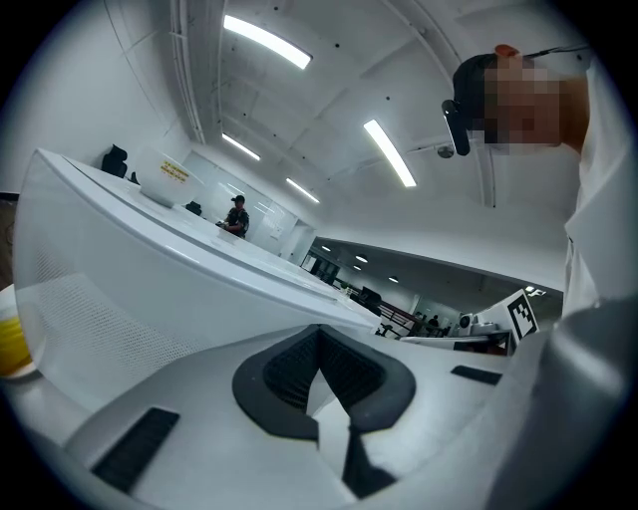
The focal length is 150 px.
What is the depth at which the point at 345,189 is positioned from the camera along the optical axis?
184.44 inches

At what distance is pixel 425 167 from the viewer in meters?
2.339

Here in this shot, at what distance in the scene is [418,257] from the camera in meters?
2.896

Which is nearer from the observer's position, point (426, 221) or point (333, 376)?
point (333, 376)

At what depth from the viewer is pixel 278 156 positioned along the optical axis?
174.76 inches

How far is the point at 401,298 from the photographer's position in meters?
4.256

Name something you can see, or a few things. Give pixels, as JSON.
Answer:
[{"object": "door", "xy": [151, 300]}]

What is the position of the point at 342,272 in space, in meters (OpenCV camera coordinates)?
(0.927, 0.738, 5.541)

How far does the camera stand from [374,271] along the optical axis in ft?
15.497

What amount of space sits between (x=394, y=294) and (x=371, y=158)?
3.962m

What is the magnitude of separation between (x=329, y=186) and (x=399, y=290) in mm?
4132

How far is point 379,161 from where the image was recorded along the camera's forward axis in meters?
2.867

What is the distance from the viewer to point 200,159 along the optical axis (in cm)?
361.8

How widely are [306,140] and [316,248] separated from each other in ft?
11.536

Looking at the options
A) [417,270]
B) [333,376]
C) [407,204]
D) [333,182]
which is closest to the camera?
[333,376]

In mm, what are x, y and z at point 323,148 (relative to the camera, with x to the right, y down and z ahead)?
(154, -2681, 3441)

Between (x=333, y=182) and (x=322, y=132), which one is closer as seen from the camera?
(x=322, y=132)

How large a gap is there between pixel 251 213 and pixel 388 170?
165.64 inches
